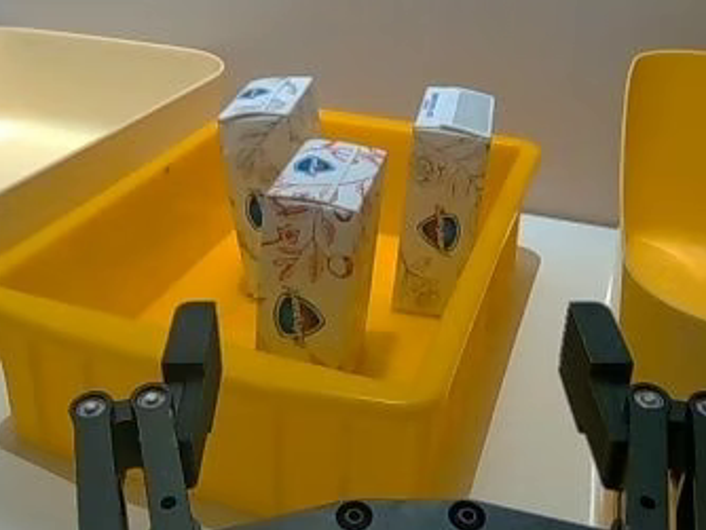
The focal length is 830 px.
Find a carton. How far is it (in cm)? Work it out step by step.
Location: (453, 129)
Opposite edges: (428, 312), (458, 89)
Apparent span = √((458 − 428)² + (312 − 89)²) = 225 px
Actual span ≈ 11.0 cm
Distance from the camera = focal length × actual span ÷ apparent span = 830 × 11.0 ÷ 225 = 40.6 cm
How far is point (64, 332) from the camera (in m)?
0.275
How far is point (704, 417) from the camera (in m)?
0.144
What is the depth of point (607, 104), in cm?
49.6
